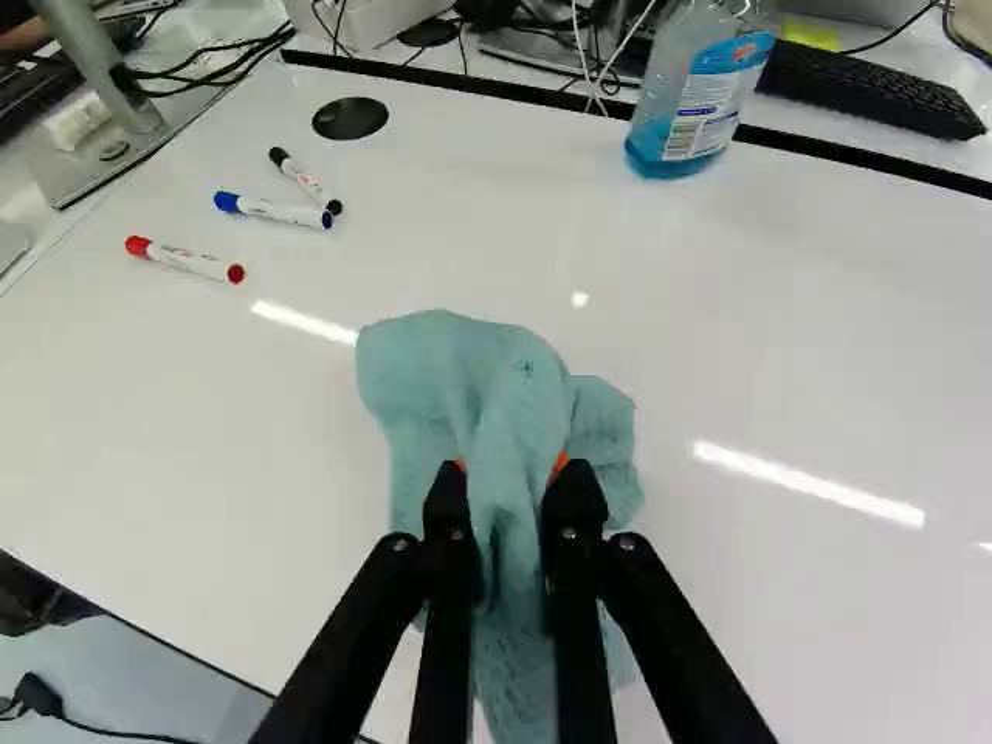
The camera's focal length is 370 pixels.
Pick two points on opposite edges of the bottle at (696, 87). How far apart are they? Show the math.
True size: about 9.7 cm
Edge pixels: (646, 73), (745, 102)
Apparent size = sqrt((745 - 646)^2 + (102 - 73)^2) = 103 px
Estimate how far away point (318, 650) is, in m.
0.092
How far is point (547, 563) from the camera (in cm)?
11.9
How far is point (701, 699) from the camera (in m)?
0.081
